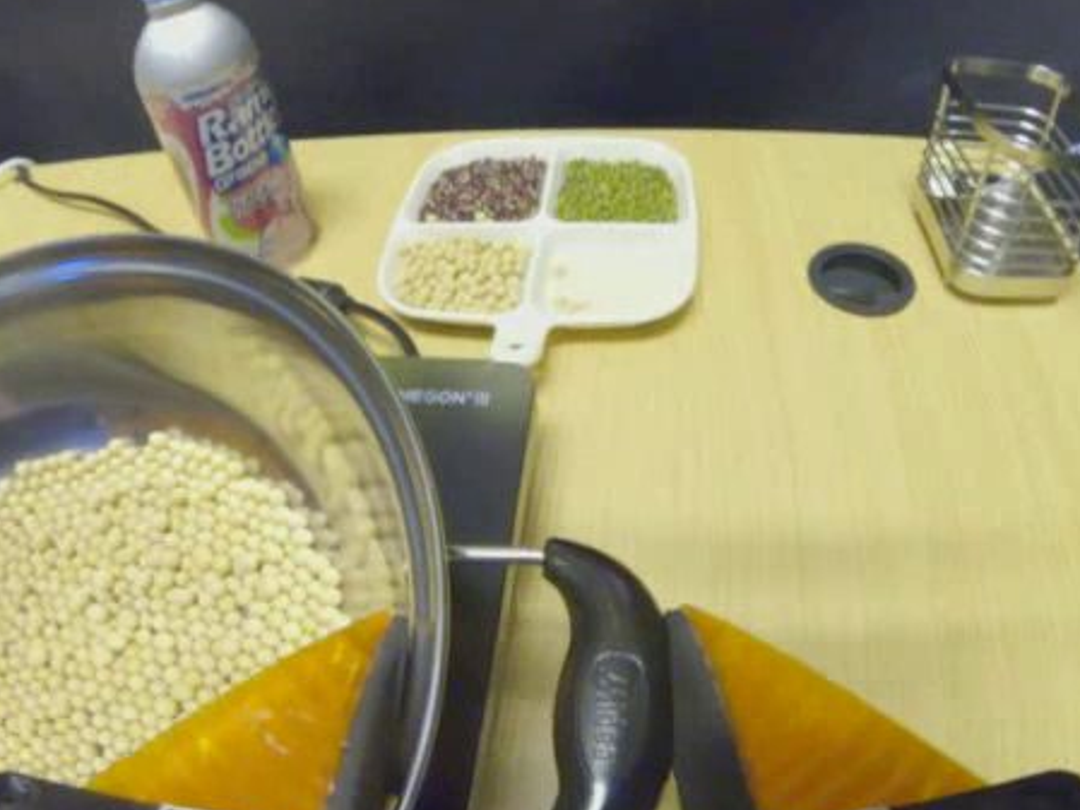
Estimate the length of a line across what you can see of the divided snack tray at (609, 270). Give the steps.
True size ≈ 16.0 cm
Opposite edges: (383, 249), (696, 249)
Size in pixels = 696 - 383 = 313 px
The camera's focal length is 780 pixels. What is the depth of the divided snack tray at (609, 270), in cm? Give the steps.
Depth = focal length × true size / size in pixels = 780 × 16.0 / 313 = 39.9 cm
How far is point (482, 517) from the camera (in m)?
0.23
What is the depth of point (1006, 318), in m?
0.32
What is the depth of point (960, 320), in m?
0.32
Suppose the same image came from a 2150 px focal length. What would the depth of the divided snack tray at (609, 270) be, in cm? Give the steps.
Depth = focal length × true size / size in pixels = 2150 × 16.0 / 313 = 109.9 cm
